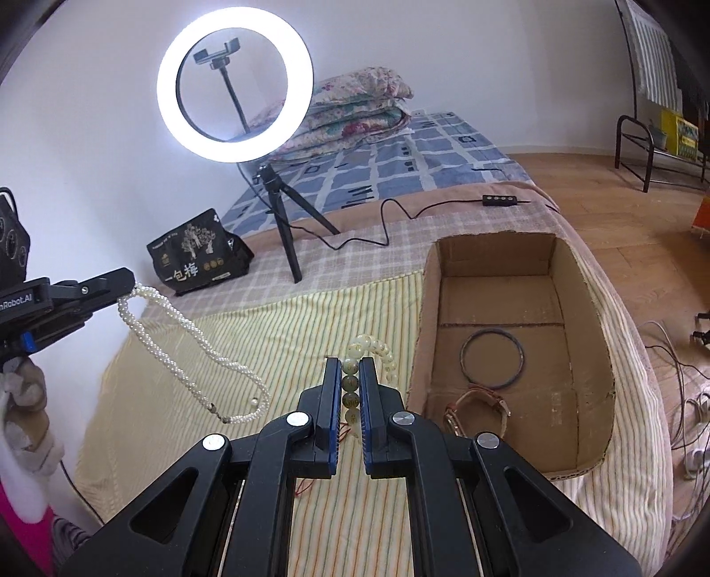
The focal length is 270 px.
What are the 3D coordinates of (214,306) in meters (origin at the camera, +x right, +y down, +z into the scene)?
(-0.261, 0.021, 0.482)

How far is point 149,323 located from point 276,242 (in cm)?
35.8

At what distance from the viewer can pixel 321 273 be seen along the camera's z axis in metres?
0.44

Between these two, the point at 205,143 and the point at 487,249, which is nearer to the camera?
the point at 487,249

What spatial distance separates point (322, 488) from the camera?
21.3cm

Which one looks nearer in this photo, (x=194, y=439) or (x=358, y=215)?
(x=194, y=439)

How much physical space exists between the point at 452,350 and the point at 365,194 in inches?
19.15

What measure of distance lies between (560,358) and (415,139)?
0.93m

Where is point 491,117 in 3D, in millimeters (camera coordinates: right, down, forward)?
(818, -1022, 1167)

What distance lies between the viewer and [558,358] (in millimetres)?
215

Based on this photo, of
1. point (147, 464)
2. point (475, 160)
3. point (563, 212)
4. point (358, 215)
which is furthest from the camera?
point (563, 212)

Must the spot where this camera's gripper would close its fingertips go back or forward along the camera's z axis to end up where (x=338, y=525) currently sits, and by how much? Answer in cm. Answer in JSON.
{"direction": "forward", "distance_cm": 5.3}

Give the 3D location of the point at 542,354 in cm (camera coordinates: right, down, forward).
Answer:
(19.9, 6.1, 22.6)

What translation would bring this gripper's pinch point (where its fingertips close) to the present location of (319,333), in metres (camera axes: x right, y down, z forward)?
(-0.040, 0.013, 0.222)

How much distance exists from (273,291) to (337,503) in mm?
343

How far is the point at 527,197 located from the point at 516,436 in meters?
0.43

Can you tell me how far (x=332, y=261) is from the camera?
1.501 feet

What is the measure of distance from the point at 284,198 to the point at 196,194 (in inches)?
14.04

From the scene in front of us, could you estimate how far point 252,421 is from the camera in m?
0.29

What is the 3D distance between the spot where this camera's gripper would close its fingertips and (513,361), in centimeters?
19.8

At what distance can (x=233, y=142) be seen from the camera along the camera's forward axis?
0.35m

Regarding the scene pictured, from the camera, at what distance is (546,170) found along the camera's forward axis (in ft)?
3.50

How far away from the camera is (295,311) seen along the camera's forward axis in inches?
15.53

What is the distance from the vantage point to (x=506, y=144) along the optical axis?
1261 mm

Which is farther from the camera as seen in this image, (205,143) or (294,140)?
(294,140)

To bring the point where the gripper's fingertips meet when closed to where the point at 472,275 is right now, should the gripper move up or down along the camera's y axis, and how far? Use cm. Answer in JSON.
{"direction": "up", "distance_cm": 6.1}

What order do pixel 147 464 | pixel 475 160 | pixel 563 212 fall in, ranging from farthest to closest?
pixel 563 212 → pixel 475 160 → pixel 147 464
